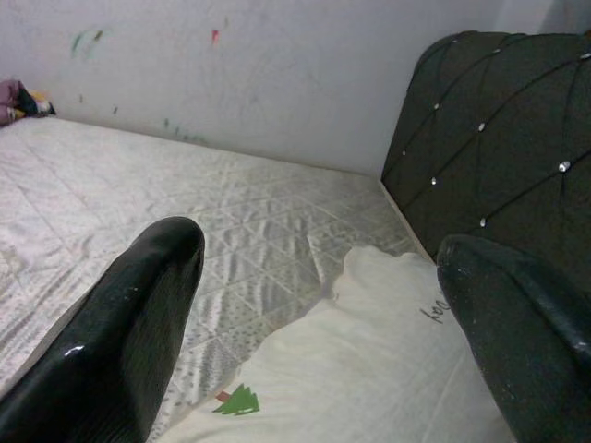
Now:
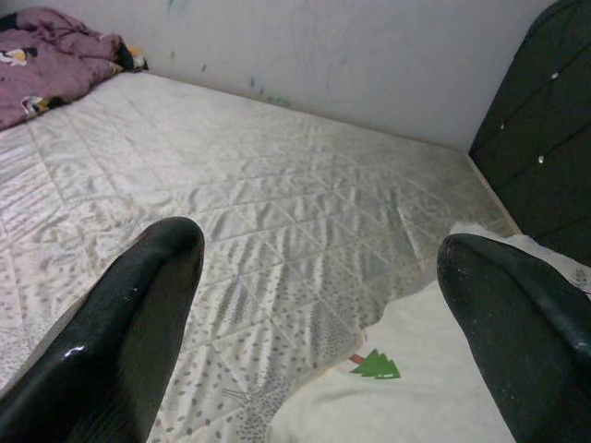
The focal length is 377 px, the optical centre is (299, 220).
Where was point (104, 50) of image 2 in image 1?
[1, 95]
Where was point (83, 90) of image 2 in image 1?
out of view
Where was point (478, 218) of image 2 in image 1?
[385, 239]
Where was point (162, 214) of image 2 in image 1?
[47, 264]
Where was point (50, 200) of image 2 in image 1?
out of view
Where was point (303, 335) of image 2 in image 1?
[192, 377]
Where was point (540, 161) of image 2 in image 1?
[433, 182]
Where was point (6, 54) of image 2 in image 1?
out of view
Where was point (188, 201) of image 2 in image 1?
[81, 248]
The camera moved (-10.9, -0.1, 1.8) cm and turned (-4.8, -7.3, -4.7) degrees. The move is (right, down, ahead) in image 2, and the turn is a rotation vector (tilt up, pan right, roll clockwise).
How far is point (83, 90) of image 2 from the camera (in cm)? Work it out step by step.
Same point in image 1: out of view, so can't triangulate
Estimated depth ≈ 111.6 cm
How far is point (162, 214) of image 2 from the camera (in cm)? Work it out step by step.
Same point in image 1: (47, 264)
Lens distortion: small
Corrected for the turn = (47, 264) rotated by (4.8, 7.3, 4.7) degrees = (111, 213)
Parallax in x = 111 − 162 = -51 px
Pixels from centre = 111 − 299 = -188 px
Depth = (focal length × move right − pixels from centre × move ahead) / parallax = (377 × (-10.9) − (-188) × 1.8) / (-51) = (-4109.3 − (-338.4)) / (-51) = -3770.9 / (-51) = 73.9 cm
